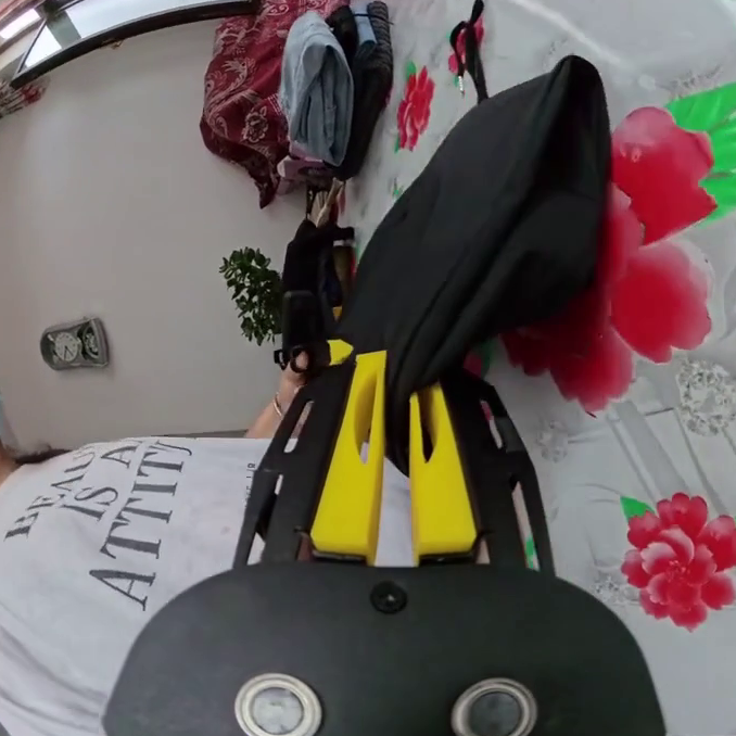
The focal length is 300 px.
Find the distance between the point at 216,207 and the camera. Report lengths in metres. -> about 1.454 metres
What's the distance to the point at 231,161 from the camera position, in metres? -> about 1.381 metres
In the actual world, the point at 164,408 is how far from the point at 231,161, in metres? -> about 1.550 metres
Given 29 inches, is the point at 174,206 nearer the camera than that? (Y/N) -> N
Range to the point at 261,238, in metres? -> about 1.571 metres
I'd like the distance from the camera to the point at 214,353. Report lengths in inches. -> about 66.6 inches
